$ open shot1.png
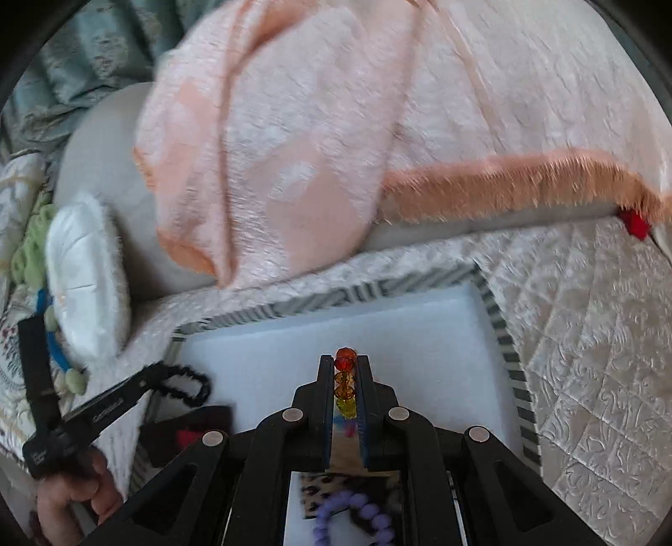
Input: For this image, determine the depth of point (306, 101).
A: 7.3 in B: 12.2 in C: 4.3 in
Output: A
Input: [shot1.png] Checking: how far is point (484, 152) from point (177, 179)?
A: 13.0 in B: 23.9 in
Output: A
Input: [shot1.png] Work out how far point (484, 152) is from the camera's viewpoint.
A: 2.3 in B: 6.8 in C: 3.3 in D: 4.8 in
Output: B
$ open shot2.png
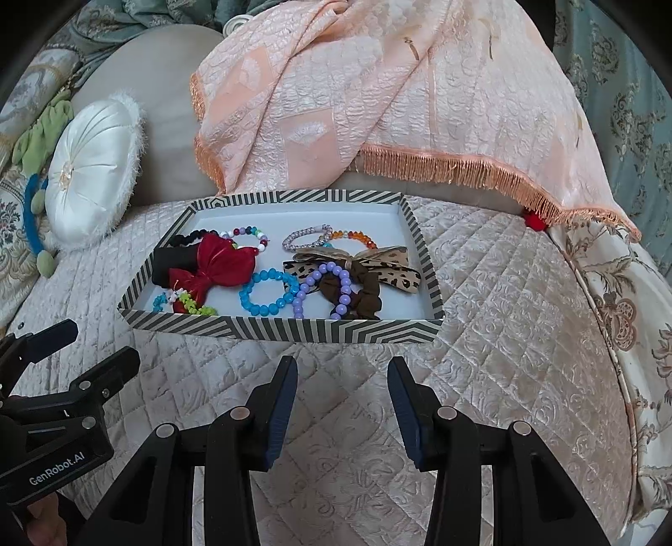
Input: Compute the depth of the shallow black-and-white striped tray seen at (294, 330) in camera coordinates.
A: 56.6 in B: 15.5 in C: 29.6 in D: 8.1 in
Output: D
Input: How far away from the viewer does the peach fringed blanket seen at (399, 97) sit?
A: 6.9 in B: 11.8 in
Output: B
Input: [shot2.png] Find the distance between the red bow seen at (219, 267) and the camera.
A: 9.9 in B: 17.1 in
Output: A
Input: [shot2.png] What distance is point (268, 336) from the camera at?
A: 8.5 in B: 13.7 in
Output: A
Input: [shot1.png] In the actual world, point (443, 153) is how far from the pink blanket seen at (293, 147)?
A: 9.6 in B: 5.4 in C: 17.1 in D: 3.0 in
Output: B
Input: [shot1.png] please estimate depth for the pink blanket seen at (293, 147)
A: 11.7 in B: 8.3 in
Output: B
